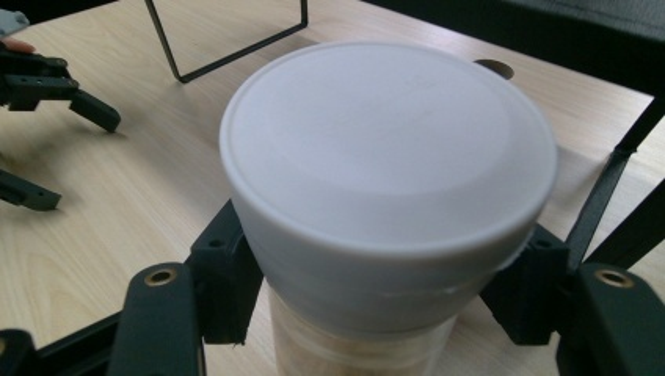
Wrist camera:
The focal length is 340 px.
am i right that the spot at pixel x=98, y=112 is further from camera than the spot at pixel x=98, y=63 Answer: No.
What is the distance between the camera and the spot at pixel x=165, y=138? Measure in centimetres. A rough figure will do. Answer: 19 centimetres.
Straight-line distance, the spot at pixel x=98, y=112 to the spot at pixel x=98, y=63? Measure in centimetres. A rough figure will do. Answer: 9 centimetres.
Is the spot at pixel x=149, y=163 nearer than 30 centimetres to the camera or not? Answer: Yes.
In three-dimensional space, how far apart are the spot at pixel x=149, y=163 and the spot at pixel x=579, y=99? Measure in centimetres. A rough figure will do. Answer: 25 centimetres.
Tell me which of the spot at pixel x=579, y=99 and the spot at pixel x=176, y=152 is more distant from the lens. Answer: The spot at pixel x=579, y=99.
